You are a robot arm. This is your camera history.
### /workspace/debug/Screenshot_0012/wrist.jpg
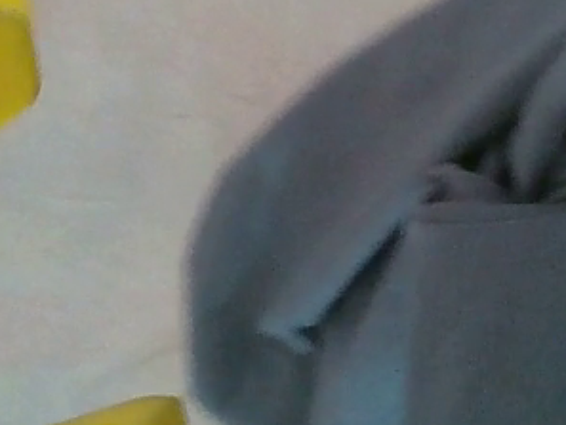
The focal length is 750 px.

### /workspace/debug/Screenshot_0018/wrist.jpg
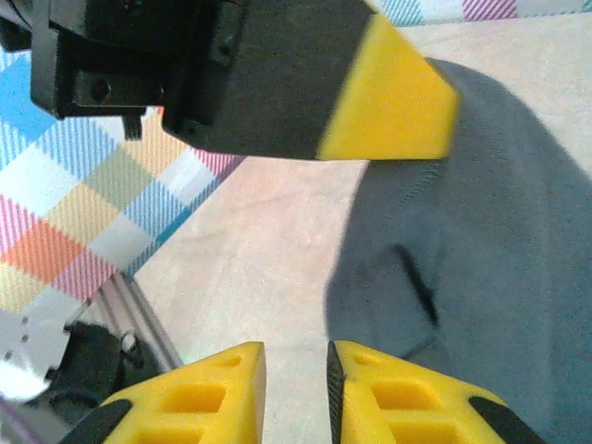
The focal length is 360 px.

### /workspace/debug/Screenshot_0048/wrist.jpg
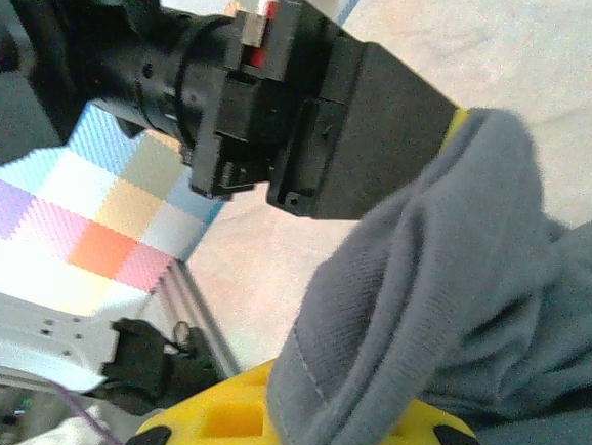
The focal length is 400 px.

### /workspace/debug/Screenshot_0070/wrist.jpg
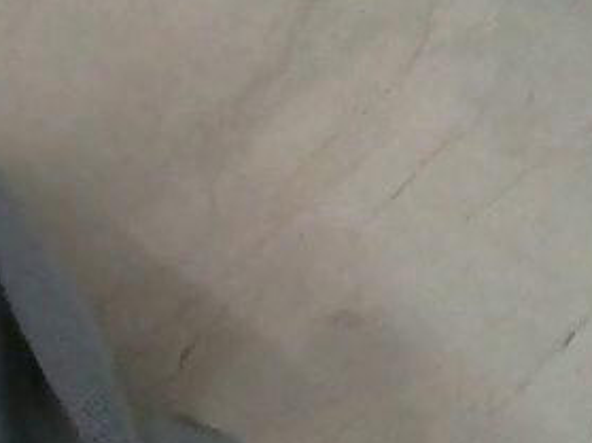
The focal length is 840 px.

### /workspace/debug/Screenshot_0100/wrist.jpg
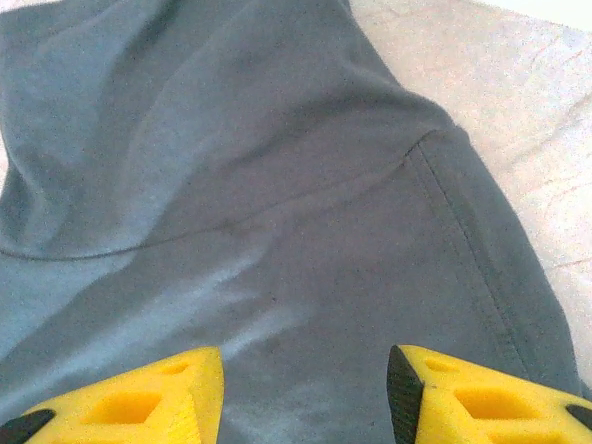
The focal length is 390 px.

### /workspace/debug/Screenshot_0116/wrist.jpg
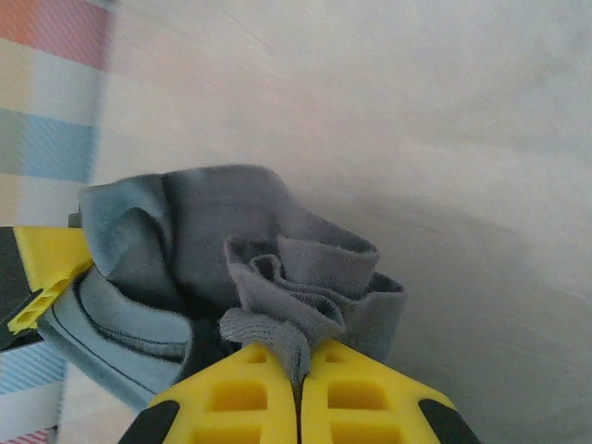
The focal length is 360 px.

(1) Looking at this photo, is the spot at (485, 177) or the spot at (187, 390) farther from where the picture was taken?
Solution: The spot at (485, 177).
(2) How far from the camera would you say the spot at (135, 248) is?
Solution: 17.4 cm.
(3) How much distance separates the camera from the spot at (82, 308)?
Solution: 18.4 cm.
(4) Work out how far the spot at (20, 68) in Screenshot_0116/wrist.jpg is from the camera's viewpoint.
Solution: 47.8 cm.
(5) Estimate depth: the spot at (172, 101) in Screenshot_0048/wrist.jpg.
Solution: 15.9 cm.
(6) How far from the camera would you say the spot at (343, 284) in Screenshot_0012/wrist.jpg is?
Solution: 25.6 cm.
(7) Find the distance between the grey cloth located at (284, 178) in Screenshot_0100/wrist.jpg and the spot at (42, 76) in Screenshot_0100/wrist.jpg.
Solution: 13.7 cm.
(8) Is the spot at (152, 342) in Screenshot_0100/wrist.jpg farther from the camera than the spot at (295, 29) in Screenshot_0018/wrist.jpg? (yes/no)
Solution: Yes.
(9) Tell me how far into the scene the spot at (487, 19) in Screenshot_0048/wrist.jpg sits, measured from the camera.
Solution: 44.3 cm.
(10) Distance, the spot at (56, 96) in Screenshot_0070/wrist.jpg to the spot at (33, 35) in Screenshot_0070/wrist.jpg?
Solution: 2.5 cm.
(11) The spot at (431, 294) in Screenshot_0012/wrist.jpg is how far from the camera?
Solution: 18.1 cm.
